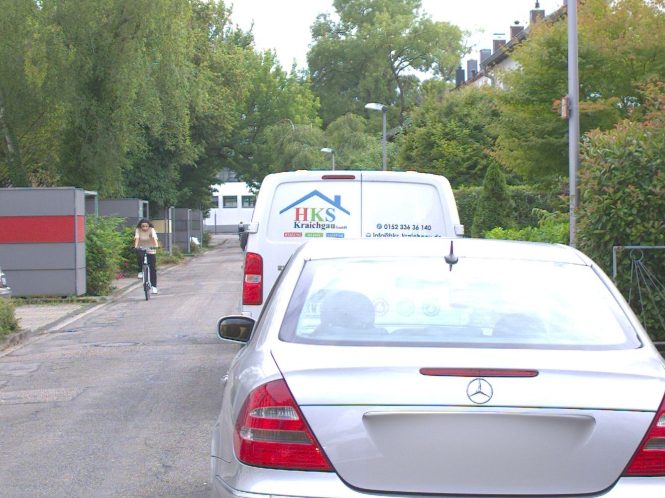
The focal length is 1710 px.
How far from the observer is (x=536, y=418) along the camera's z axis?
547cm

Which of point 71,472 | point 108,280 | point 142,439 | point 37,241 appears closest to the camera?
point 71,472

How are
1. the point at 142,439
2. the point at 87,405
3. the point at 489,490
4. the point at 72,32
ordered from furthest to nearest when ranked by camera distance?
the point at 72,32
the point at 87,405
the point at 142,439
the point at 489,490

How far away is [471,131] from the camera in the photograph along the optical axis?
115 feet

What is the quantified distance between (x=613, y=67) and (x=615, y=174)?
4506mm

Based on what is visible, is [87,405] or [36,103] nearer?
[87,405]

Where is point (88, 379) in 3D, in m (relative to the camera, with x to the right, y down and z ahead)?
(-2.42, 1.29, 16.93)

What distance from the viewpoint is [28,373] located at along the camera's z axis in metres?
18.2

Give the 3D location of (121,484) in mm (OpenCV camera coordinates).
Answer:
(-1226, 1356, 9899)

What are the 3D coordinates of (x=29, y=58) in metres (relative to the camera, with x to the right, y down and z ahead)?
(-8.84, -5.51, 49.62)

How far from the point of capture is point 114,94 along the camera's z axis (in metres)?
51.0

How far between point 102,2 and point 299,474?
42989mm

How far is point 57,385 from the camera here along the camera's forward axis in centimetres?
1650

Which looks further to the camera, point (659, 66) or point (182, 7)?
point (182, 7)

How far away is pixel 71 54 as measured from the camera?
49.2 m

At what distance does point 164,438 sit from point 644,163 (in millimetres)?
5481

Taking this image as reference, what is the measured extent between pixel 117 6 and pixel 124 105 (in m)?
4.83

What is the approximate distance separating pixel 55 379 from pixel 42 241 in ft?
59.3

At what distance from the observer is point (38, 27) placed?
4919 cm

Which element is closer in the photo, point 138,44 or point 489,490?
point 489,490

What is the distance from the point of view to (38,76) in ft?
162

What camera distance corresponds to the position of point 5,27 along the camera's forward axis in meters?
50.6

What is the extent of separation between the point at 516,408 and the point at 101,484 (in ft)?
16.3
